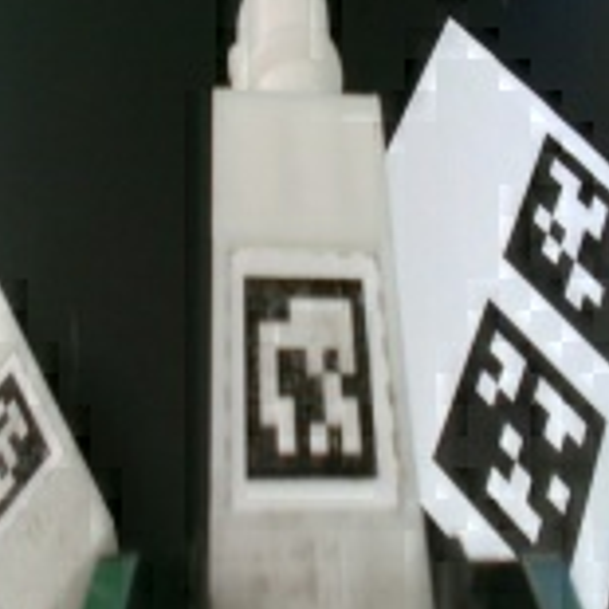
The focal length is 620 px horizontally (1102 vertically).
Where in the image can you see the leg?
[300,332]

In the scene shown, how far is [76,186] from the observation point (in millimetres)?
235

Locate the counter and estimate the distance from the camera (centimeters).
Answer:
(76, 76), 25.2 centimeters

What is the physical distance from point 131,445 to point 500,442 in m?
0.129

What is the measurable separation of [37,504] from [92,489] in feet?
0.047

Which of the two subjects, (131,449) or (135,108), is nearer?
(131,449)

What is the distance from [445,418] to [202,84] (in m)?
0.125

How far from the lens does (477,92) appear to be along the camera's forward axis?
0.910 ft

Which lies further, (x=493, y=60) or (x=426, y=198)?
(x=493, y=60)

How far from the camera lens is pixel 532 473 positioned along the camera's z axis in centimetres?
22.2

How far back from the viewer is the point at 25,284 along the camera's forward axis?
220 mm

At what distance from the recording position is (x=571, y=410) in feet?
0.763

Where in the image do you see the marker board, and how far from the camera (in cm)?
[587,273], 25.3 cm

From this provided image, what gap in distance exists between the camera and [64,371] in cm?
21.1

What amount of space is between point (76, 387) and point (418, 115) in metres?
0.153

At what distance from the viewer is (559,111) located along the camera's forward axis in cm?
28.0

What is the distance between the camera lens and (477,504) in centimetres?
21.6

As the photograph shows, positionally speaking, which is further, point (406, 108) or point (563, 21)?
point (563, 21)

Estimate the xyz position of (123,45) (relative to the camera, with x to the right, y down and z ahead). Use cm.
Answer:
(-7.7, -6.2, 26.1)

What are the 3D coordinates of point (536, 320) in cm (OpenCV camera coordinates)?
(8.9, 0.3, 24.3)
